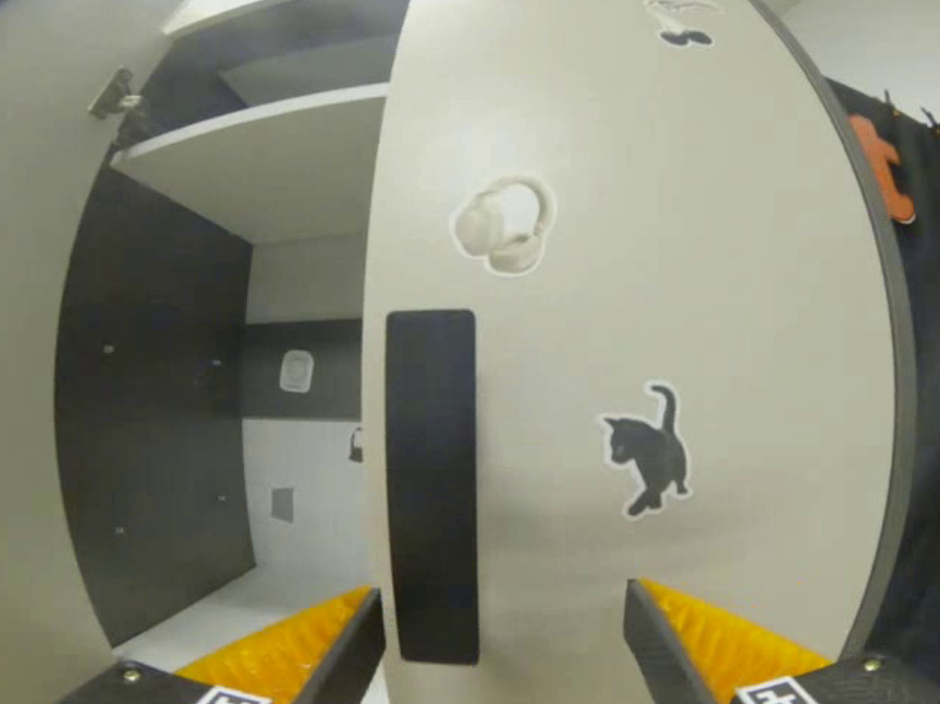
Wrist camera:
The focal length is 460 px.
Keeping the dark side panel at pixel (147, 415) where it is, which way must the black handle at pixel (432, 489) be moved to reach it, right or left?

left

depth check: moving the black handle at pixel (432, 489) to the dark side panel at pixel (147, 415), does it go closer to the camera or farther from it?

farther

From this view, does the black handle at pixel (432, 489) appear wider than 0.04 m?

No.

